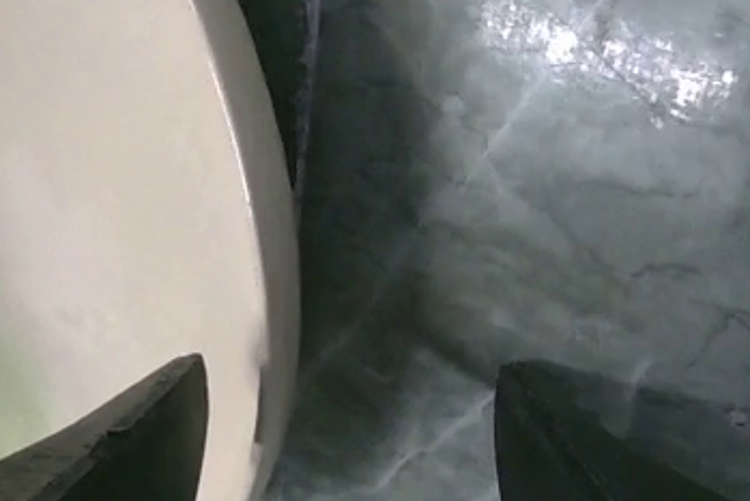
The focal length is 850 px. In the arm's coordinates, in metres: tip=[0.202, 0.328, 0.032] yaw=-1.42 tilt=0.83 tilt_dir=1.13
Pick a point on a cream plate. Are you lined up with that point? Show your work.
Cream plate: pixel (9, 74)
Where the gripper would land if it went straight down: (422, 336)
Error right in the picture ≈ -0.099 m
Error up in the picture ≈ 0.040 m
Picture right, in the arm's axes = (cos(yaw), sin(yaw)) = (cos(-1.42), sin(-1.42)) = (0.150, -0.989)
Picture up, in the arm's axes = (-sin(yaw), cos(yaw)) = (0.989, 0.150)
Move = error right * picture right + error up * picture up = -0.099 * (0.150, -0.989) + 0.040 * (0.989, 0.150) = (0.025, 0.104) m
New position = tip + move = (0.202, 0.328) + (0.025, 0.104) = (0.227, 0.432) m
Distance to move = sqrt(0.025^2 + 0.104^2) = 0.107 m
Lined up (within 0.02 m)? 0.107 >= 0.02, so no
